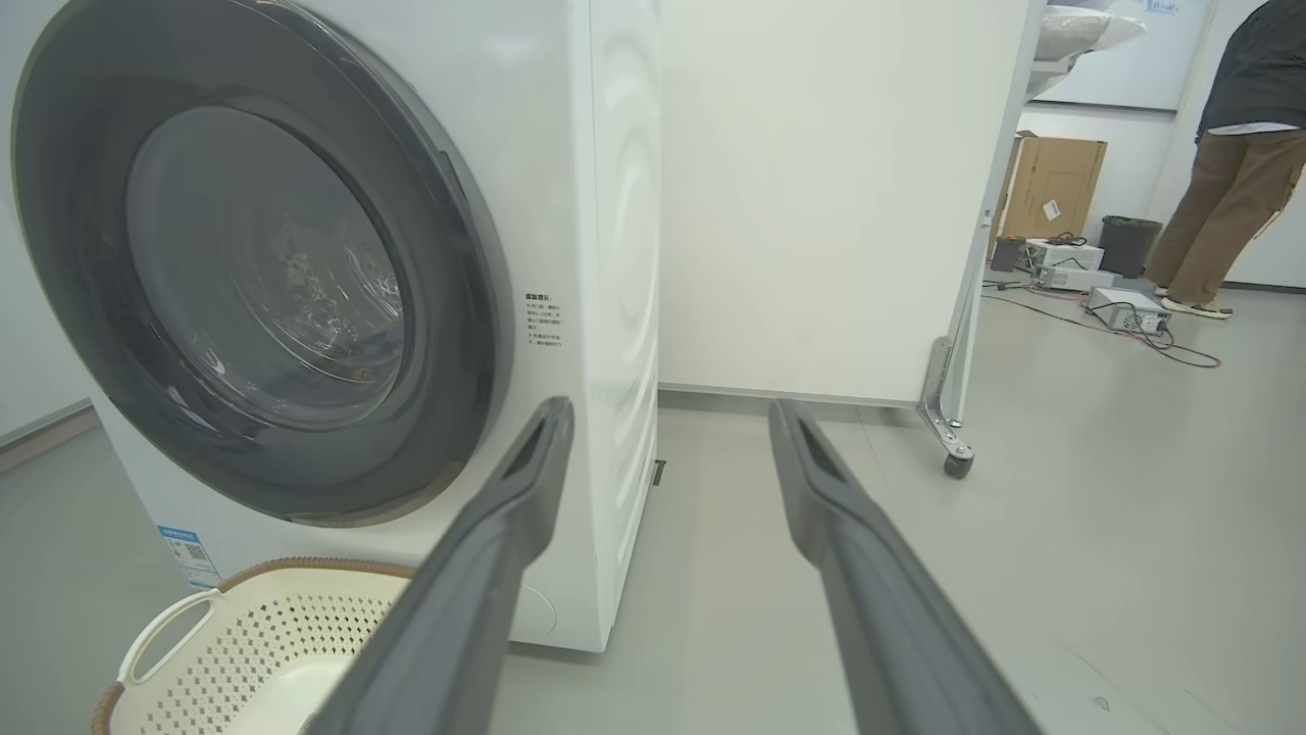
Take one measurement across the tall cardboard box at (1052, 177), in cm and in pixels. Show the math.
Real size ~ 46.5 cm
Edges: (1037, 237), (1062, 139)
Size in pixels = sqrt((1062 - 1037)**2 + (237 - 139)**2) = 101 px
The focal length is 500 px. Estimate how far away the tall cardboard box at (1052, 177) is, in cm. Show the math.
Depth = focal length * real size / size in pixels = 500 * 46.5 / 101 = 230.2 cm
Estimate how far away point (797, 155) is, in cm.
87.4
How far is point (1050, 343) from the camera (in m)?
1.581
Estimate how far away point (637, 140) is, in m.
0.549
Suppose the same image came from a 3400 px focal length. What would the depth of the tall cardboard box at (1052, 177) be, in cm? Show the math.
Depth = focal length * real size / size in pixels = 3400 * 46.5 / 101 = 1565.3 cm
